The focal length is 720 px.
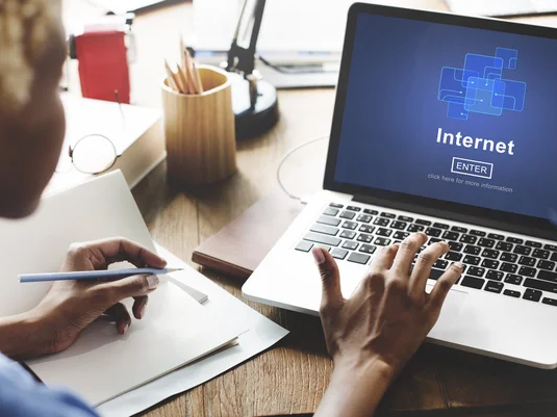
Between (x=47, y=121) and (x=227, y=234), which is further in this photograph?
(x=227, y=234)

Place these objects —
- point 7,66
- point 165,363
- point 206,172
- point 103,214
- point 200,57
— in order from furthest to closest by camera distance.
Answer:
1. point 200,57
2. point 206,172
3. point 103,214
4. point 165,363
5. point 7,66

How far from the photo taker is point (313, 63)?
164cm

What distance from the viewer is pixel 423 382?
2.80ft

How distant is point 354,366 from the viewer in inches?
32.7

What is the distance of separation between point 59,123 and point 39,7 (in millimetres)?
117

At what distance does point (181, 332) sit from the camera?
911 millimetres

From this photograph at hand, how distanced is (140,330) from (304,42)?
3.05 ft

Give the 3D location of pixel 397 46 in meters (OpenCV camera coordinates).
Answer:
(0.17, -0.24, 1.06)

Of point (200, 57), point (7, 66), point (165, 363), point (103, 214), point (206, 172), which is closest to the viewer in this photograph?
point (7, 66)

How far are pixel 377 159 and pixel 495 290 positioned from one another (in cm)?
28

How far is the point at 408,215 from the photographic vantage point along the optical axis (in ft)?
3.55

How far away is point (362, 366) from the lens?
0.83m

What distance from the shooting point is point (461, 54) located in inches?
40.6

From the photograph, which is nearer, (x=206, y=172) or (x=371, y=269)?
(x=371, y=269)

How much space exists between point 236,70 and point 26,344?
792mm

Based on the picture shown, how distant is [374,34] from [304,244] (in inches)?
12.9

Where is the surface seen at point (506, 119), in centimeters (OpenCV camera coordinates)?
(32, -13, 103)

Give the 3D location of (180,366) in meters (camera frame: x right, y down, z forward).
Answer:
(-0.12, 0.19, 0.87)

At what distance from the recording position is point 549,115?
101 cm

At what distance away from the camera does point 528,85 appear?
39.7 inches

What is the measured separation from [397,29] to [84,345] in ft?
2.03

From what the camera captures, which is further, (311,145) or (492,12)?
(492,12)
